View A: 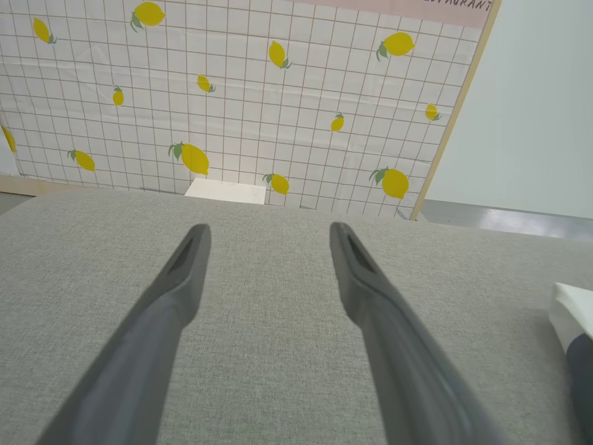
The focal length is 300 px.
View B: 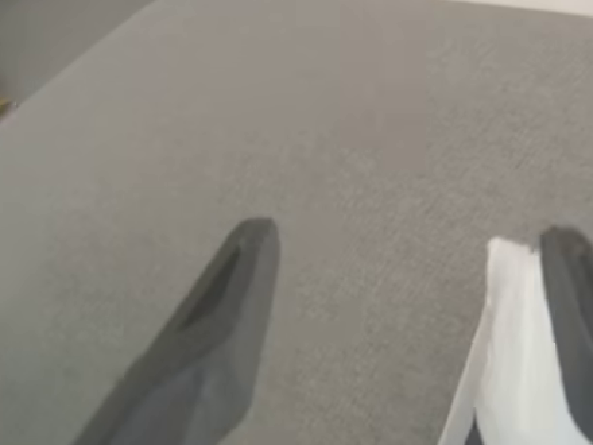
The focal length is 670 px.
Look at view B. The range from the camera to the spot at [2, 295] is 38.7 cm.
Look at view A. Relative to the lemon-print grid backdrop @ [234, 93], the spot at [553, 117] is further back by 23.8 cm.
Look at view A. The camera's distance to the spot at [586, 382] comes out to 21.3 cm.
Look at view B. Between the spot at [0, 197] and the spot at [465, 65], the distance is 31.5 cm.
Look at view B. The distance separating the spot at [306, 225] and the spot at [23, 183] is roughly 23.2 cm.
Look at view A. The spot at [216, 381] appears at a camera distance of 18.6 cm.
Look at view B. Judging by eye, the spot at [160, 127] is 44.2 cm from the camera.
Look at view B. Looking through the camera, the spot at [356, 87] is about 38.6 cm away.
